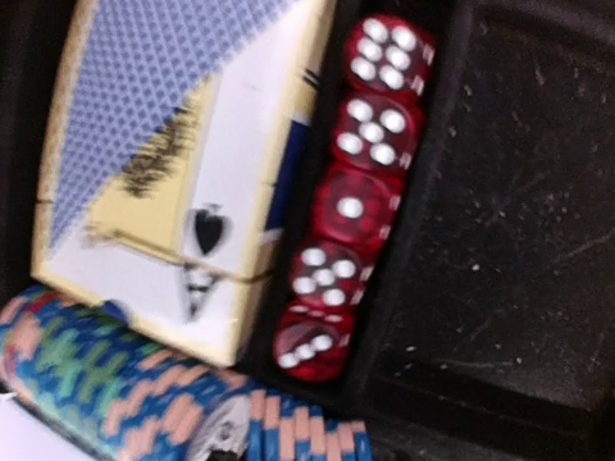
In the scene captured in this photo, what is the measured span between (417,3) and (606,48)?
4.2 cm

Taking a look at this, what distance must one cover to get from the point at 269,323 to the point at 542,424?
3.04 inches

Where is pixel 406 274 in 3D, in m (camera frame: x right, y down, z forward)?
(0.024, 0.011, 0.104)

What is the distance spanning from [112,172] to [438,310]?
0.282ft

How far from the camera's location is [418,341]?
10.6 cm

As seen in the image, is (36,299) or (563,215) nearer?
(563,215)

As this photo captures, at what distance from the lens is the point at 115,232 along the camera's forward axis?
98 mm

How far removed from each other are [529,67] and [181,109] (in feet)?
0.258

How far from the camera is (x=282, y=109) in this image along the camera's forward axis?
8.4cm

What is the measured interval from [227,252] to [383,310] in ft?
0.120

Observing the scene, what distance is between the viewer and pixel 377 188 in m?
0.088

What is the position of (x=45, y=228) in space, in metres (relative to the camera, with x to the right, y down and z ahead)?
(-0.072, -0.001, 0.105)

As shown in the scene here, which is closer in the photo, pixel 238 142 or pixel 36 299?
pixel 238 142

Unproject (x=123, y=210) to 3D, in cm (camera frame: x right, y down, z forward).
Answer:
(-4.3, -0.5, 9.7)

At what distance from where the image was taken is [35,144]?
0.332 feet

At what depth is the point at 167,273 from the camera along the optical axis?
0.095 metres

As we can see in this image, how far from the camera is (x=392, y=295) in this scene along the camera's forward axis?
95 millimetres

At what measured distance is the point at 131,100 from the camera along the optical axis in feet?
0.305

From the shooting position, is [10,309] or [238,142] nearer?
[238,142]

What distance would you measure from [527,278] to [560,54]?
53 mm

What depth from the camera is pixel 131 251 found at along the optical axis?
0.097 m
